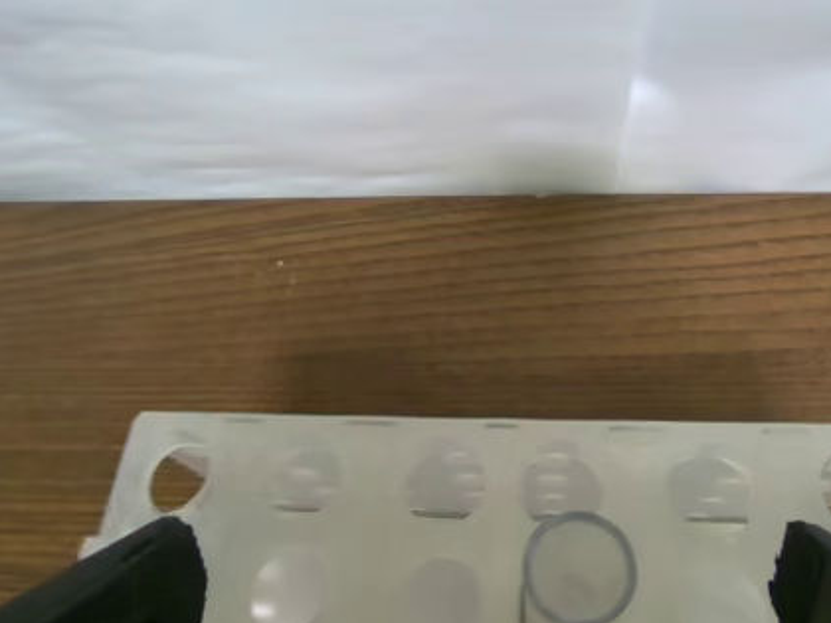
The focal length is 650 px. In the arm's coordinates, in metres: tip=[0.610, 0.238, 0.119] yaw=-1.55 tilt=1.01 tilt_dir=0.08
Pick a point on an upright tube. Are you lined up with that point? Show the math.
Upright tube: pixel (572, 574)
Going straight down, the gripper lands at: (504, 602)
Offset right in the image ≈ 0.014 m
Offset up in the image ≈ 0.006 m
Image right, in the arm's axes = (cos(yaw), sin(yaw)) = (cos(-1.55), sin(-1.55)) = (0.021, -1.000)
Image up, in the arm's axes = (-sin(yaw), cos(yaw)) = (1.000, 0.021)
Move = offset right × image right + offset up × image up = 0.014 × (0.021, -1.000) + 0.006 × (1.000, 0.021) = (0.006, -0.014) m
Target = tip + move = (0.610, 0.238) + (0.006, -0.014) = (0.616, 0.224) m
Distance to move = √(0.006² + (-0.014)²) = 0.015 m
Lined up (within 0.02 m)? 0.015 < 0.02, so yes
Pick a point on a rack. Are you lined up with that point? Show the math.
Rack: pixel (351, 481)
Going straight down, the gripper lands at: (504, 602)
Offset right in the image ≈ -0.034 m
Offset up in the image ≈ 0.024 m
Image right, in the arm's axes = (cos(yaw), sin(yaw)) = (cos(-1.55), sin(-1.55)) = (0.021, -1.000)
Image up, in the arm's axes = (-sin(yaw), cos(yaw)) = (1.000, 0.021)
Move = offset right × image right + offset up × image up = -0.034 × (0.021, -1.000) + 0.024 × (1.000, 0.021) = (0.023, 0.035) m
Target = tip + move = (0.610, 0.238) + (0.023, 0.035) = (0.633, 0.273) m
Distance to move = √(0.023² + 0.035²) = 0.042 m
Lined up (within 0.02 m)? 0.042 ≥ 0.02, so no
